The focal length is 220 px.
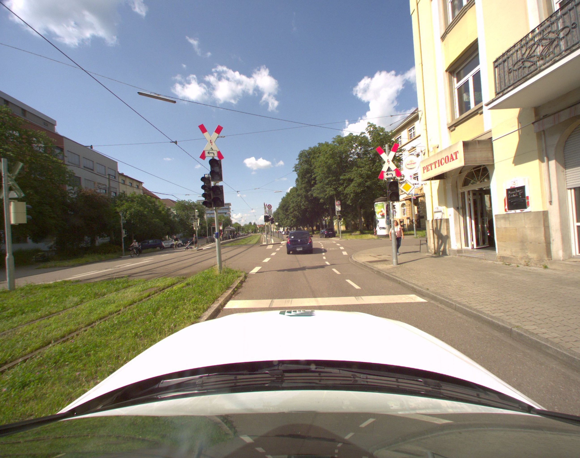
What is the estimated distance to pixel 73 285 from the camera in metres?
7.64

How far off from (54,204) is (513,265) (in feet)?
109

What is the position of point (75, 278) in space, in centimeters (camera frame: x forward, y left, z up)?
(943, 952, -219)

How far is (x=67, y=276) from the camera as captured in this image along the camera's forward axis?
34.5 feet

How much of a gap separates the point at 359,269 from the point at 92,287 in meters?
8.98

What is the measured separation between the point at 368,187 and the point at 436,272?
21.1m

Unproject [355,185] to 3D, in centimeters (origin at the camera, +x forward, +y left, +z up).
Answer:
(2437, -684, 465)

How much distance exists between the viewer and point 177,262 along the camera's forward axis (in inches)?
515

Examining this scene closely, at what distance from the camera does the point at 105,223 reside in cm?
2661

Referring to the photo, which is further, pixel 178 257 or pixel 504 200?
pixel 178 257

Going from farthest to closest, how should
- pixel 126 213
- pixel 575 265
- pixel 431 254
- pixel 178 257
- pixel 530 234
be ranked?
pixel 126 213 → pixel 178 257 → pixel 431 254 → pixel 530 234 → pixel 575 265

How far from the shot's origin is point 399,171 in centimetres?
795

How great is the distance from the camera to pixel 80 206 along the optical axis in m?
24.5

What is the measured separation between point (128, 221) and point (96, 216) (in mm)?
3159

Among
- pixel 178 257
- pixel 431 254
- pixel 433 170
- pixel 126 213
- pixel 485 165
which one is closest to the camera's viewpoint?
pixel 485 165

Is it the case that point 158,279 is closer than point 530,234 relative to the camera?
No

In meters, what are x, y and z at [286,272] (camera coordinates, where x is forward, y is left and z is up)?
(8.07, 0.30, -1.63)

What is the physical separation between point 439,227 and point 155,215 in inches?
1905

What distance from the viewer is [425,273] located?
6.38 metres

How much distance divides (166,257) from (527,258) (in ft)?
64.1

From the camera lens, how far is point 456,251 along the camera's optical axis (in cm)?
846

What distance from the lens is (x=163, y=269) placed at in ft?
33.4

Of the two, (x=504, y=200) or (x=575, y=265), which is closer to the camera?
(x=575, y=265)
